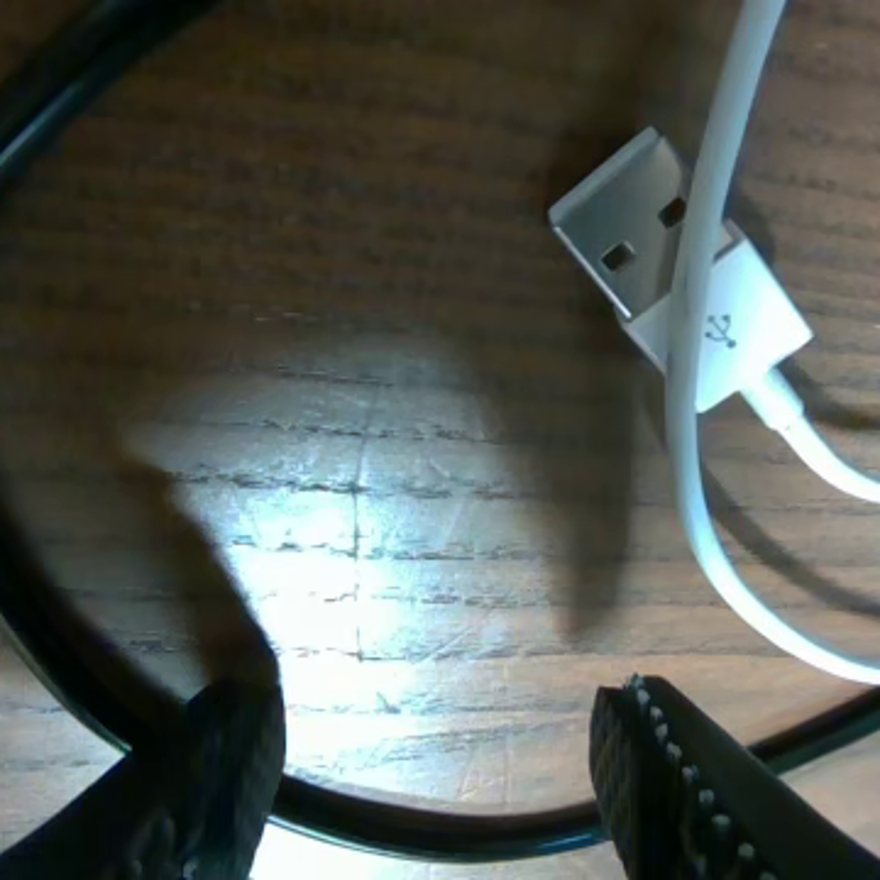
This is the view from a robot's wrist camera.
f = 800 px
finger alignment to the heavier-looking black curve at pixel [111, 35] (cm; use signs: + is right and down):
[-2.3, -7.4]
